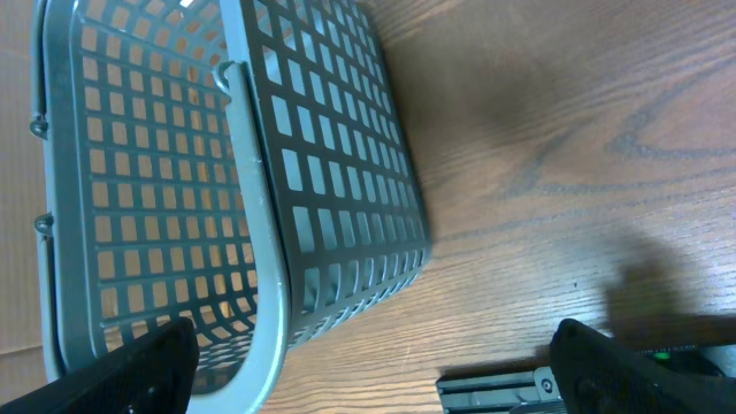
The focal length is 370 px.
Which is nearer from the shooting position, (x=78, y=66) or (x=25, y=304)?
(x=78, y=66)

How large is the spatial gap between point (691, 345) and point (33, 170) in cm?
75.4

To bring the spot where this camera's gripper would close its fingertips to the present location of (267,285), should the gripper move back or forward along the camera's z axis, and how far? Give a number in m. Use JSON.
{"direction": "forward", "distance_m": 0.067}

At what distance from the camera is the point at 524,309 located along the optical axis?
0.362 m

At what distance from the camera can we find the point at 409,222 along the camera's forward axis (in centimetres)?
35.4

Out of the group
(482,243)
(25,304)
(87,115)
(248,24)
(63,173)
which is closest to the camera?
(248,24)

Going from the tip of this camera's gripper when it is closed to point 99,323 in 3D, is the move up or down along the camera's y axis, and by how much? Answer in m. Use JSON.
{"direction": "down", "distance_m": 0.052}

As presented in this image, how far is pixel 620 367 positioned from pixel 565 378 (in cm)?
2.3

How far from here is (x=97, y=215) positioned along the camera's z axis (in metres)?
0.294

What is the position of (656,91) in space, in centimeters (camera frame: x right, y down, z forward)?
(24.2, -9.8, 31.3)

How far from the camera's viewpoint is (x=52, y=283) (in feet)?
0.848

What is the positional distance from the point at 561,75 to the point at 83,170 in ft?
1.394

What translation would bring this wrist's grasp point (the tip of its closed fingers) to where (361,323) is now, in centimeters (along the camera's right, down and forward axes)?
(-1.0, 11.0, 36.6)

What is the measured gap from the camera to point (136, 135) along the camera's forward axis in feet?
1.148

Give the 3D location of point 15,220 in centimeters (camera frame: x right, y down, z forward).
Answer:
(-46.0, 1.6, 47.8)

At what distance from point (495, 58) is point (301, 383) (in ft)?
1.551

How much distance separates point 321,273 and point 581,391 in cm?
13.3

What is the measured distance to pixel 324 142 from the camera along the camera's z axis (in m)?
0.250

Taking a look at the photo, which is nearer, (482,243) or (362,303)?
(362,303)

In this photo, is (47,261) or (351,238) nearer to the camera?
(351,238)

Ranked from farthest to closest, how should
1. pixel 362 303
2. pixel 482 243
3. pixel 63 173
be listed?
pixel 482 243 > pixel 63 173 > pixel 362 303

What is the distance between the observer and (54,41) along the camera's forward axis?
301mm

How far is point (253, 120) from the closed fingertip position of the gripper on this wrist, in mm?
129

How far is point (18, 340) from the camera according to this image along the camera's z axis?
47.0 centimetres

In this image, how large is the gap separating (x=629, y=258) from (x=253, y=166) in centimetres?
31.9

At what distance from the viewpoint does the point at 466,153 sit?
0.400 meters

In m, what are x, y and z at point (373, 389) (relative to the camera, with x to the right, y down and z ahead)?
(0.003, 0.220, 0.450)
